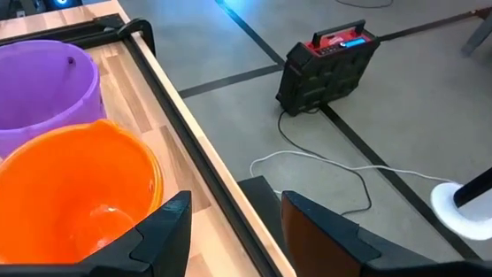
With respect to the gripper, is the orange bucket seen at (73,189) located on the left or on the right?
(a) right
(b) left
(b) left
How much further along its pointing direction must the tool tip go to reach the level of the orange bucket?
(a) 352 millimetres
(b) 219 millimetres
(b) 219 millimetres
